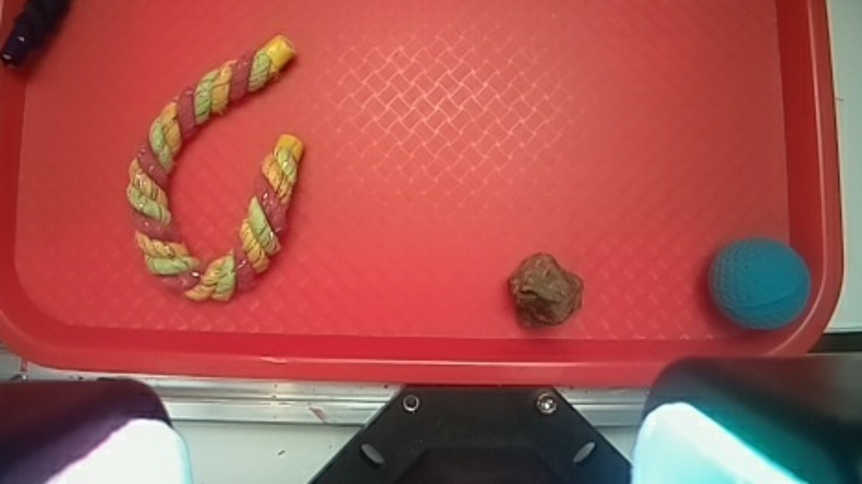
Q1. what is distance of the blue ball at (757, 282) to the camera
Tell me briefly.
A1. 10.1 in.

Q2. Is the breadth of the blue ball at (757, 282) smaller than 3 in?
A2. yes

